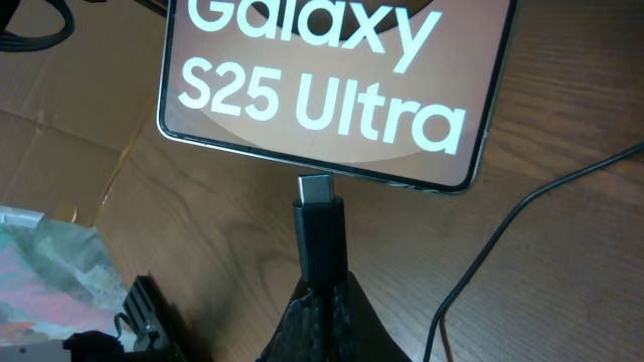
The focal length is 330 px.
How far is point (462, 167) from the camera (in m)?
0.068
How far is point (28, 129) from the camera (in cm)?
69.1
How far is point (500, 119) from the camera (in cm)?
30.5
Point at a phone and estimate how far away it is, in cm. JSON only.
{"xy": [343, 86], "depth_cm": 7.0}
